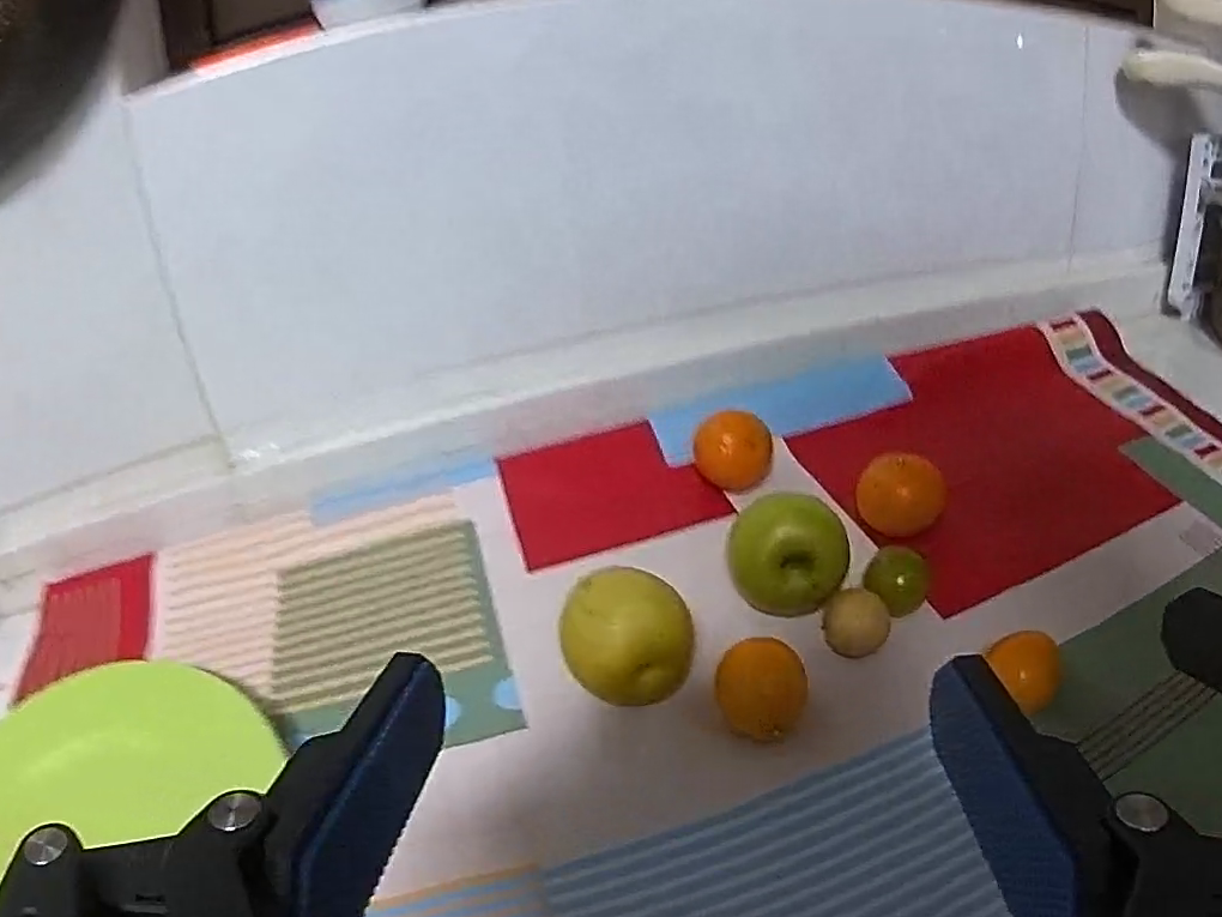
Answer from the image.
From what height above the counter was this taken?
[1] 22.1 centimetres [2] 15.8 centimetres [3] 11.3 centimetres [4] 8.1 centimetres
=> [1] 22.1 centimetres
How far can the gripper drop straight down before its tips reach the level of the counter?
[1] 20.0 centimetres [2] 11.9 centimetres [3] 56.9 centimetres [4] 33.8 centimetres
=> [2] 11.9 centimetres
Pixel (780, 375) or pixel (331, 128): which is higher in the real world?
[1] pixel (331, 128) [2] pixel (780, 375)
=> [1] pixel (331, 128)
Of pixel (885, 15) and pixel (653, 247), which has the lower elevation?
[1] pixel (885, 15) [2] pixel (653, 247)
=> [2] pixel (653, 247)
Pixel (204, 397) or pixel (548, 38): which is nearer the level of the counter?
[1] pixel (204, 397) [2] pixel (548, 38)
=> [1] pixel (204, 397)
